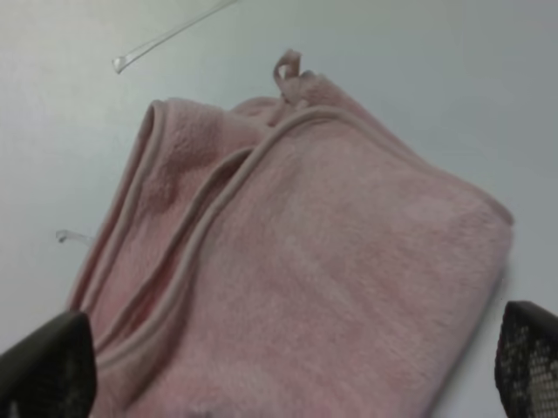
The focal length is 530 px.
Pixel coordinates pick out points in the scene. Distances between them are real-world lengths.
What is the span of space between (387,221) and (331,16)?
144 mm

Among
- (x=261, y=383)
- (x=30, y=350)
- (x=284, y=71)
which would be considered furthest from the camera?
(x=284, y=71)

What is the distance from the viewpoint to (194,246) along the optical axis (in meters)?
0.261

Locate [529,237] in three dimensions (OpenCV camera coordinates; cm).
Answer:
(14.9, 1.6, 32.1)

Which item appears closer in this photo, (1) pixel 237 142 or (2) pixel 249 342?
(2) pixel 249 342

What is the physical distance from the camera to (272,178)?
0.272m

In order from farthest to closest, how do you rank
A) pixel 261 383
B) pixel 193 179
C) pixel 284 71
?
pixel 284 71, pixel 193 179, pixel 261 383

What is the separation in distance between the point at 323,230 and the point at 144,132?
10.5cm

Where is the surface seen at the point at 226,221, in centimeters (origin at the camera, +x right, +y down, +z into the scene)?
(-2.8, 0.6, 27.2)

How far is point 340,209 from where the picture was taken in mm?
268

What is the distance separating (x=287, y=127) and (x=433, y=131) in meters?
0.104

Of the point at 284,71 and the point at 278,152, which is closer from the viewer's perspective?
the point at 278,152

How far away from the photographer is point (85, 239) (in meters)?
0.299

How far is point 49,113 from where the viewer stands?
307 millimetres

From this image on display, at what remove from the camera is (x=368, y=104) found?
0.326 metres

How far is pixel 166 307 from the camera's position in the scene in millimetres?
254

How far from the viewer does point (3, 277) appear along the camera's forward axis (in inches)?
11.55

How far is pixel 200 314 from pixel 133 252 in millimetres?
45

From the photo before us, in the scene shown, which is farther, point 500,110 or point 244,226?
point 500,110

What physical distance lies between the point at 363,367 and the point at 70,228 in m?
0.176

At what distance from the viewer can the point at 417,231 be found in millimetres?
263

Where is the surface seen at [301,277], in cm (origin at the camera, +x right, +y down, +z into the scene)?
(1.0, 3.4, 26.5)

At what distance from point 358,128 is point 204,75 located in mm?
101
